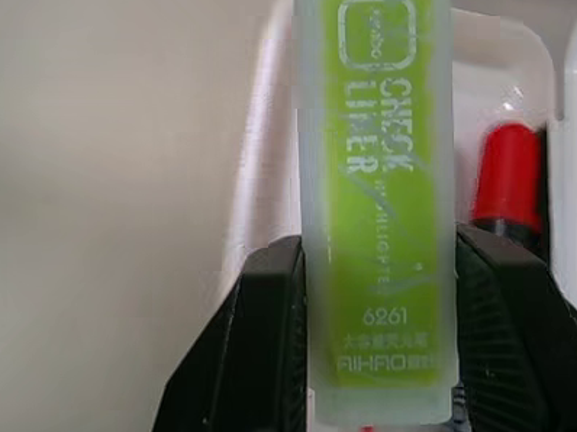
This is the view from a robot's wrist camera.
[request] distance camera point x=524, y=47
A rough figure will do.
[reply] 0.19 m.
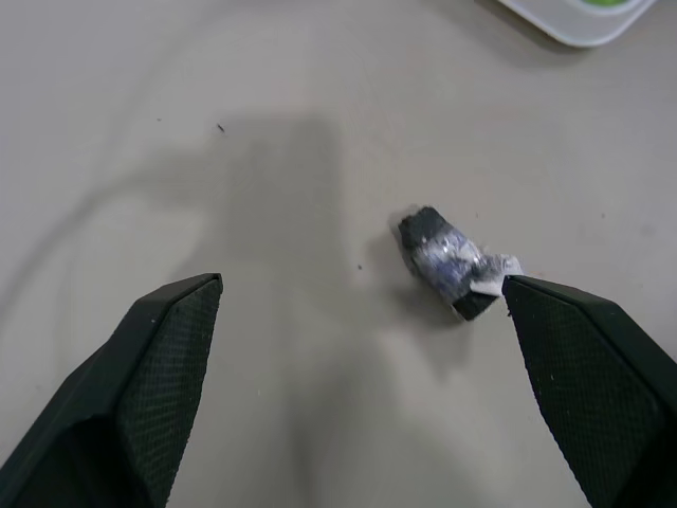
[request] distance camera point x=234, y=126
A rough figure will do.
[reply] 0.15 m.
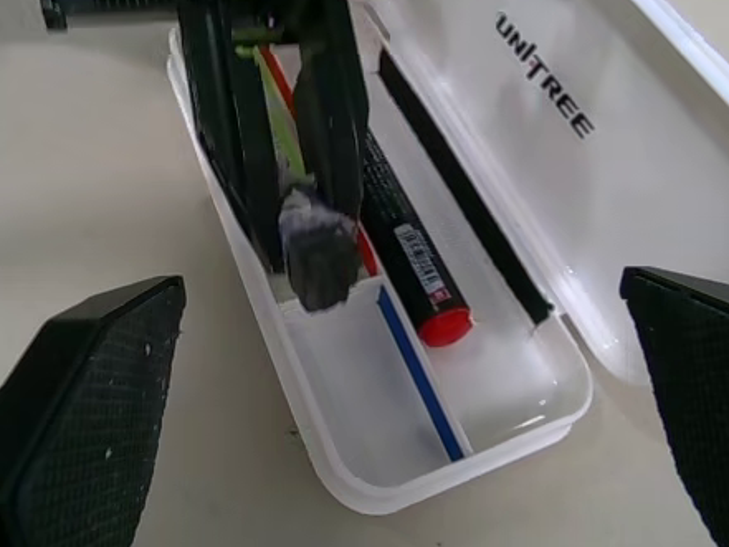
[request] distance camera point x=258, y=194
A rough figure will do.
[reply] 0.15 m.
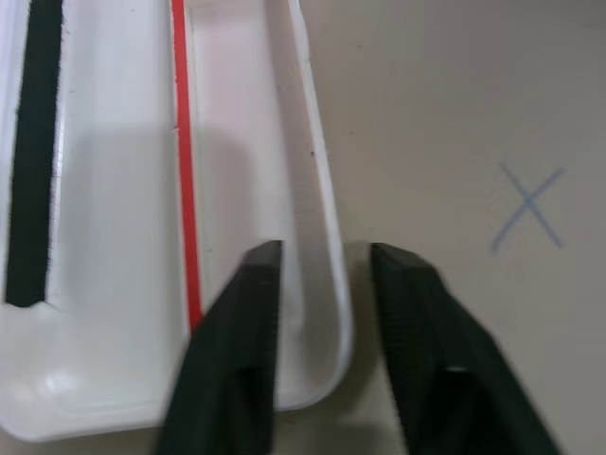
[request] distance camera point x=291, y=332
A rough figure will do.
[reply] 0.10 m.
